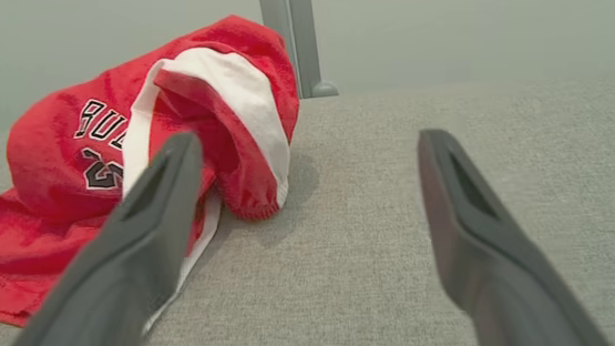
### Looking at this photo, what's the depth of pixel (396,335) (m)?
0.265 m

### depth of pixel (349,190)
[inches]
14.1 in

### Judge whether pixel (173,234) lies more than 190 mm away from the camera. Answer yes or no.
no

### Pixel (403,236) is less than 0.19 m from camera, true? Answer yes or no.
no

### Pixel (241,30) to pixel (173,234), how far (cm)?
25.7 cm

